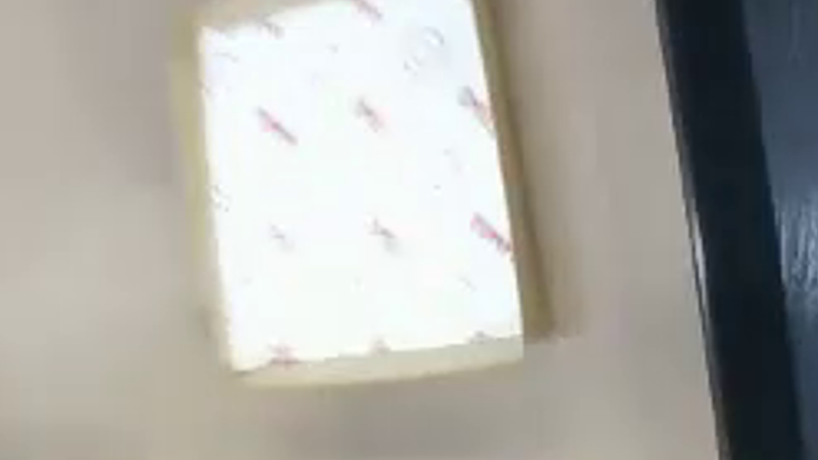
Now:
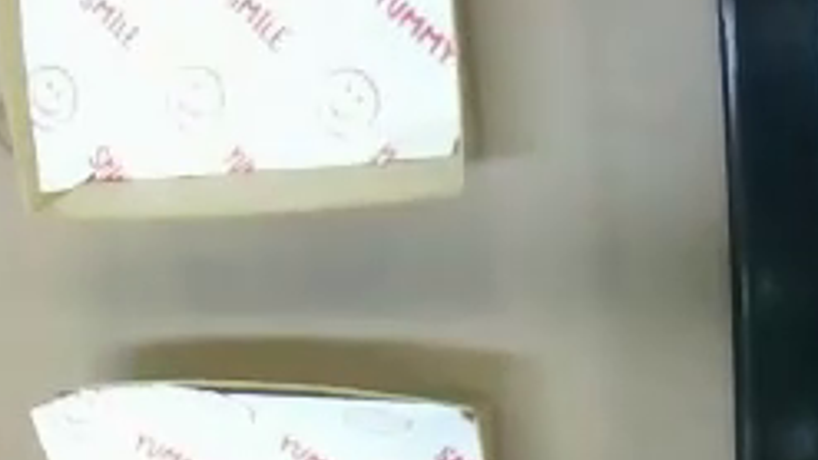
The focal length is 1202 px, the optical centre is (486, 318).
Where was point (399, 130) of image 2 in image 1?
[489, 319]
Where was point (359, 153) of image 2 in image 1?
[461, 336]
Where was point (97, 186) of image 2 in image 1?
[275, 367]
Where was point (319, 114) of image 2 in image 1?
[433, 309]
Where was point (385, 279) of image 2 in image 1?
[485, 431]
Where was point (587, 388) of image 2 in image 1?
out of view
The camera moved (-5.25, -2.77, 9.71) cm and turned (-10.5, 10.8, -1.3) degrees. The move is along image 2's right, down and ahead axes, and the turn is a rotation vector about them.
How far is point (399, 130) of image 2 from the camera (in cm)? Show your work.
Same point in image 1: (489, 319)
Lens distortion: small
With the camera's turn undone = (489, 319) rotated by (10.5, -10.8, 1.3) degrees = (260, 91)
Parallax in x = 260 - 399 = -139 px
Pixels from centre = 260 - 486 = -226 px
Depth = (focal length × move right - pixels from centre × move ahead) / parallax = (1202 × (-5.25) - (-226) × 9.71) / (-139) = (-6310.5 - (-2194.46)) / (-139) = -4116.04 / (-139) = 29.6 cm
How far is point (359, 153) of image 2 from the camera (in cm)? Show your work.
Same point in image 1: (461, 336)
Lens distortion: small
With the camera's turn undone = (461, 336) rotated by (10.5, -10.8, 1.3) degrees = (230, 108)
Parallax in x = 230 - 359 = -129 px
Pixels from centre = 230 - 486 = -256 px
Depth = (focal length × move right - pixels from centre × move ahead) / parallax = (1202 × (-5.25) - (-256) × 9.71) / (-129) = (-6310.5 - (-2485.76)) / (-129) = -3824.74 / (-129) = 29.6 cm
